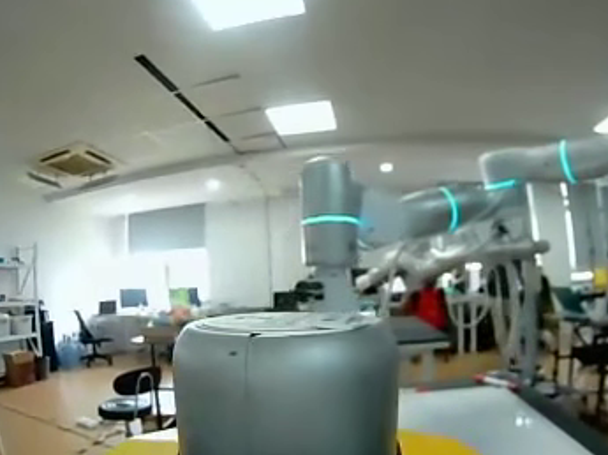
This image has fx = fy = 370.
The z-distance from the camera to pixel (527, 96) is 2.93 m.
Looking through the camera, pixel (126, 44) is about 2.07 m away.
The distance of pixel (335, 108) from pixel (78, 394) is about 3.83 m.
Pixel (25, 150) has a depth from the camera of 3.13 m.
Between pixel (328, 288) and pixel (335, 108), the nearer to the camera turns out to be pixel (328, 288).
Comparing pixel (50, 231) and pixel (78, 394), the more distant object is pixel (50, 231).
